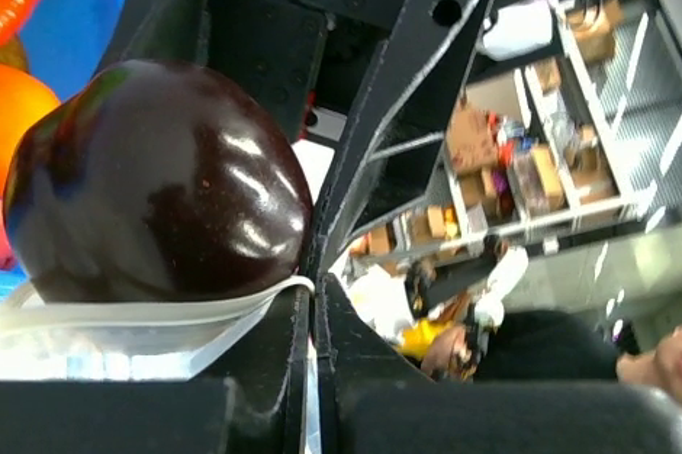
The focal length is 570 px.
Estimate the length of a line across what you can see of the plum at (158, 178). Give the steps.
Actual size ≈ 5.1 cm
Edge pixels: (158, 63), (158, 300)
Size in pixels = 300 - 63 = 237 px
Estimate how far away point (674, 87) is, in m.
3.223
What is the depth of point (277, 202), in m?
0.121
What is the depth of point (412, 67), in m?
0.149
